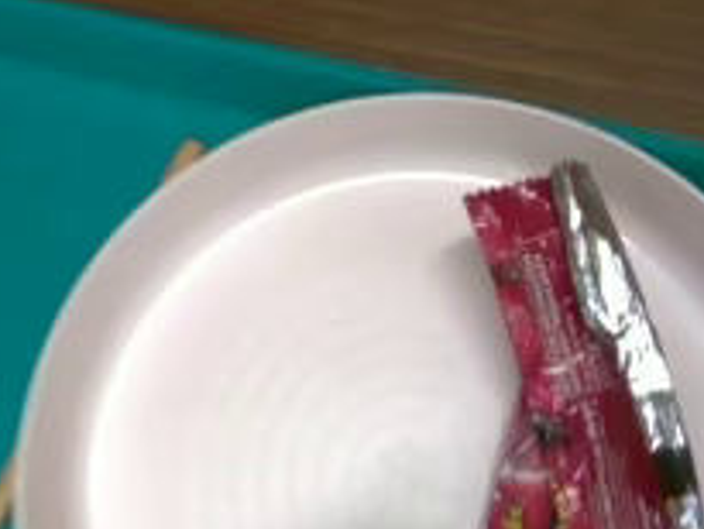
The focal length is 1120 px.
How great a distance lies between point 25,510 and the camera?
0.255m

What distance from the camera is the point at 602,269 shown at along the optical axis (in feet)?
0.825

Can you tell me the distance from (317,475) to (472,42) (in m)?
0.128

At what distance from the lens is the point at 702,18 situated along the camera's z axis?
1.030ft

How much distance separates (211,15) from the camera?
12.73 inches

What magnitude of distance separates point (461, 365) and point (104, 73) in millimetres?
130

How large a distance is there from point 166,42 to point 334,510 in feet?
0.433

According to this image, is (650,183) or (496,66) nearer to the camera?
(650,183)

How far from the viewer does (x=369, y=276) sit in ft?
0.931

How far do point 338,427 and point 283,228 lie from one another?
0.170 ft

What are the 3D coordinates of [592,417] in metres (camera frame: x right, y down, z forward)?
(0.051, 0.033, 0.251)

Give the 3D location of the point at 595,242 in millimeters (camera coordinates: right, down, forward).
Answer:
(52, -5, 252)

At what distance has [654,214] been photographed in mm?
273

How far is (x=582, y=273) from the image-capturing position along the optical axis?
0.252 metres

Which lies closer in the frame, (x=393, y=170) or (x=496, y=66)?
(x=393, y=170)

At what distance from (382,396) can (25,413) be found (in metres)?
0.087

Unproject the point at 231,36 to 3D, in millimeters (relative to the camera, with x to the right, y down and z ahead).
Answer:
(-35, -66, 321)

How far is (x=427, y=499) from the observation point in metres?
0.269

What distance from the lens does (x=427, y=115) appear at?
27.9 cm

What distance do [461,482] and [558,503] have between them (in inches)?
1.05
